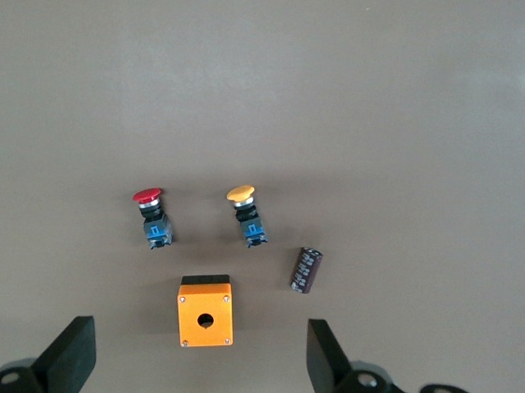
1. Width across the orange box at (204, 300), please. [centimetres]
Roughly 7.0 centimetres
